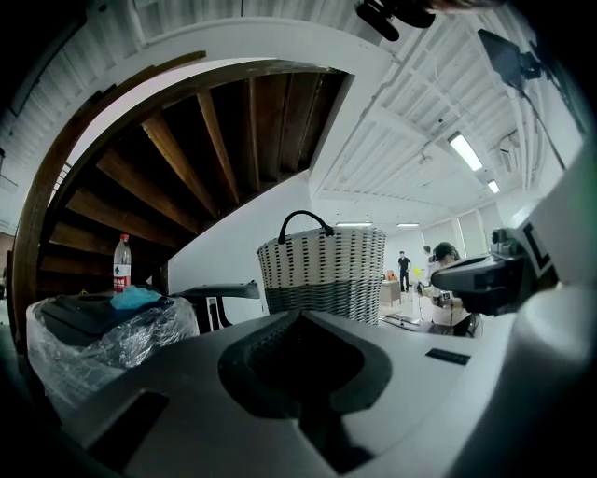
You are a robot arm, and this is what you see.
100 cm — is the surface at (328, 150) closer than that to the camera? no
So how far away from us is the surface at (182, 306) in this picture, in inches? 16.1 in
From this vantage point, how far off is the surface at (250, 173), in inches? 49.8 in
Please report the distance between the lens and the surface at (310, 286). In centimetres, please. 33.3 cm
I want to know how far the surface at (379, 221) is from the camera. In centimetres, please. 413.0 cm
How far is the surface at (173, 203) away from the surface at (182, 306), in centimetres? 96.5 cm
